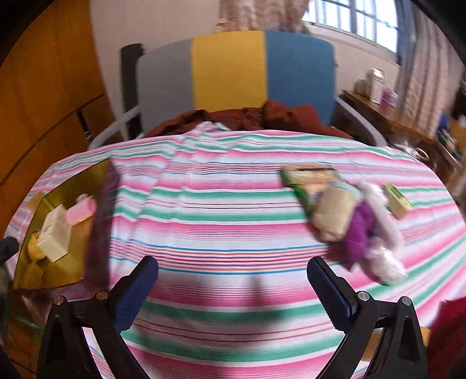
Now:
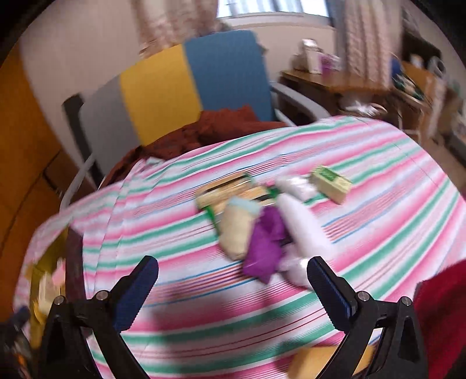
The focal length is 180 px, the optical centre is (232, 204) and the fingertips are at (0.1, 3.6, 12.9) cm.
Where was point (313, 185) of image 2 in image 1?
[385, 196]
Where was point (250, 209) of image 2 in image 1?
[356, 196]
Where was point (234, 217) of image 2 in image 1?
[341, 199]
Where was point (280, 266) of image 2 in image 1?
[368, 254]
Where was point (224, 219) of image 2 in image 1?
[329, 199]
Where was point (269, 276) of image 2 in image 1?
[353, 263]
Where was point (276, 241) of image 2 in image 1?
[367, 231]
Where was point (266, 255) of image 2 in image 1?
[364, 239]
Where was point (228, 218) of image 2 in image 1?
[335, 198]
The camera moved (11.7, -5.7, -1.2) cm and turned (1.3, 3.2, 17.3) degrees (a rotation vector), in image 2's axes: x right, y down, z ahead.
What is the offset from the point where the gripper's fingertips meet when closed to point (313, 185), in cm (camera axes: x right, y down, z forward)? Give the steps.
Match in image 1: (385, 196)
Lens distortion: too large to triangulate
Depth ~ 25.8 cm
Right of the camera ~ 12.6 cm
Down from the camera ~ -3.0 cm
From the fingertips = (right, down, depth) - fingertips = (12.6, -3.0, 25.8) - (0.1, 3.6, 12.9) = (12.5, -6.6, 12.9) cm
Between the fingers? no
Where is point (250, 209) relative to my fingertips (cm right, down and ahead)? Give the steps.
Match in image 1: (356, 196)
Lens distortion: too large to triangulate
Depth ~ 21.5 cm
Right of the camera = (x - centre x) * depth / focal length = (250 - 232) * 21.5 / 180 = 2.1 cm
Down from the camera = (y - centre y) * depth / focal length = (209 - 204) * 21.5 / 180 = 0.6 cm
From the fingertips = (right, down, depth) - fingertips = (2.1, 0.6, 21.5) - (0.1, 3.6, 12.9) = (2.0, -3.0, 8.6) cm
Between the fingers? no
